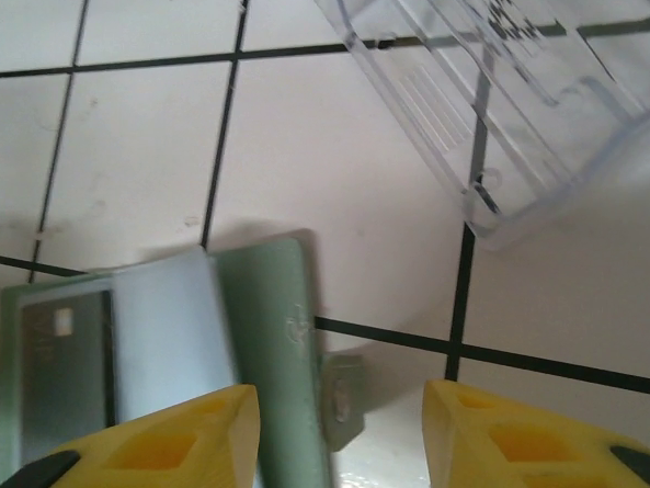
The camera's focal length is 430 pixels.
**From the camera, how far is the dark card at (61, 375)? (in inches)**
Maybe 7.1 inches.

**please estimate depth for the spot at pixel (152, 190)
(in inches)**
The depth is 7.3 inches.

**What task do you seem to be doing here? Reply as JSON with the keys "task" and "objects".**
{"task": "handling a card and its holder", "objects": ["card", "green holder", "clear plastic holder"]}

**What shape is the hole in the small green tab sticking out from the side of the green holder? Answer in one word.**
Oval

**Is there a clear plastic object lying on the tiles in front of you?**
Yes, a clear plastic object is lying on the tiles at the upper right.

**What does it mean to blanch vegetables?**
Boil briefly, then cool in ice water.

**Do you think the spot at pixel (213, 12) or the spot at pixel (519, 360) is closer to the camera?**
The spot at pixel (519, 360) is closer to the camera.

